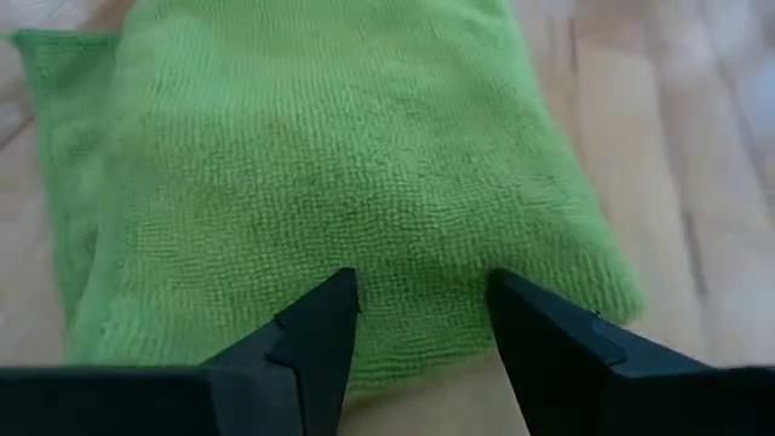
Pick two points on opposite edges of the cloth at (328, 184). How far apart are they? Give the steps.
True size ~ 16.5 cm
Edges: (54, 232), (566, 143)
Size in pixels = sqrt((566 - 54)**2 + (232 - 143)**2) = 520 px
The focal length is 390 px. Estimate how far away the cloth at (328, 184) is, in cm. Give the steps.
Distance = focal length * true size / size in pixels = 390 * 16.5 / 520 = 12.4 cm
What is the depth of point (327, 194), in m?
0.112
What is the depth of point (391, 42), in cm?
14.4
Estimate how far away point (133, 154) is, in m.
0.115
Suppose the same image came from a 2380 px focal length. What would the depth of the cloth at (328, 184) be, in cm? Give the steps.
Distance = focal length * true size / size in pixels = 2380 * 16.5 / 520 = 75.5 cm
